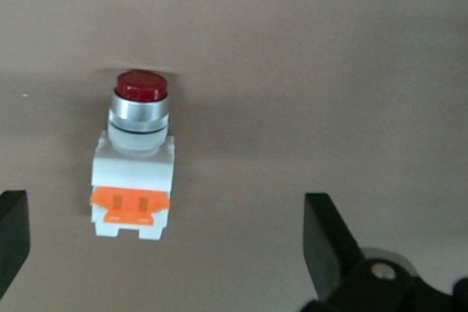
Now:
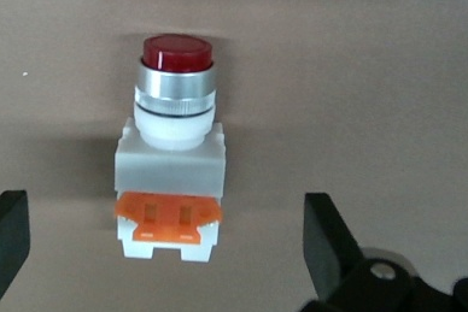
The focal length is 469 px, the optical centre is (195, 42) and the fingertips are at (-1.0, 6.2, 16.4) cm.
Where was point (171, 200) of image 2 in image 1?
[133, 193]
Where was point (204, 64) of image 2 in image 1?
[161, 95]
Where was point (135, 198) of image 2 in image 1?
[106, 190]
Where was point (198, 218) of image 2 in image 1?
[152, 207]
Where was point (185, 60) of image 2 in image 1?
[146, 93]
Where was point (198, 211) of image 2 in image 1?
[152, 201]
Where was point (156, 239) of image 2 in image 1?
[121, 221]
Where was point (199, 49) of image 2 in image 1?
[158, 84]
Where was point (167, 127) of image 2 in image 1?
[131, 140]
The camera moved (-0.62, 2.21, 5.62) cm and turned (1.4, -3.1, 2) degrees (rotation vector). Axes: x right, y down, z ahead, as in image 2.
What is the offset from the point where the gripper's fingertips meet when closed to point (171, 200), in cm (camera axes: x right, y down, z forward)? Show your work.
In image 1: (133, 193)
Lens distortion: small
Corrected for the turn = (133, 193) rotated by (-1.4, 3.1, -2) degrees = (164, 207)
Shift in x = 164 - 171 = -7 px, too small to triangulate
Depth by eye ≈ 15.9 cm
Right of the camera = (x - centre x) · depth / focal length = (171 - 195) · 15.9 / 469 = -0.8 cm
Down from the camera = (y - centre y) · depth / focal length = (200 - 42) · 15.9 / 469 = 5.4 cm
Offset = (right, down, depth) - fingertips = (-0.8, 5.4, 15.9) - (-1.0, 6.2, 16.4) = (0.2, -0.8, -0.5) cm
Would the fingertips close on that exact spot? yes
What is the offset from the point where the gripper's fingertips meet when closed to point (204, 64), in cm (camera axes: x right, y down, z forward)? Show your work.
In image 1: (161, 95)
Lens distortion: small
Corrected for the turn = (161, 95) rotated by (-1.4, 3.1, -2) degrees = (188, 107)
Shift in y = 107 - 64 = 43 px
Pixels from centre = 107 - 42 = 65 px
Depth = (focal length · move down - pixels from centre · move ahead) / shift = (469 · 2.21 - 65 · 5.62) / 43 = (1036.49 - 365.3) / 43 = 671.19 / 43 = 15.6 cm
Right of the camera = (x - centre x) · depth / focal length = (204 - 195) · 15.6 / 469 = 0.3 cm
Down from the camera = (y - centre y) · depth / focal length = (64 - 42) · 15.6 / 469 = 0.7 cm
Offset = (right, down, depth) - fingertips = (0.3, 0.7, 15.6) - (-1.0, 6.2, 16.4) = (1.3, -5.5, -0.8) cm
Would the fingertips close on that exact spot? no
